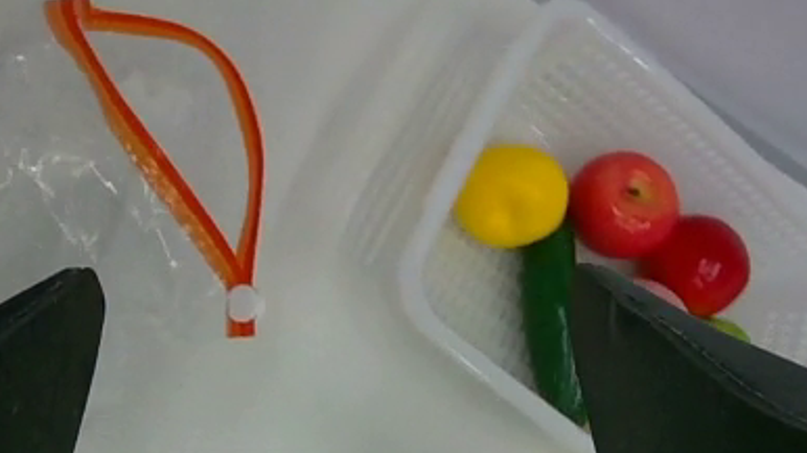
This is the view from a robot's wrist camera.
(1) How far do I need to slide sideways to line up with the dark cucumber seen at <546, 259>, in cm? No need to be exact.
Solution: right: 15cm
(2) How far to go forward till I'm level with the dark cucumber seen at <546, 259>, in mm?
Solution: 247mm
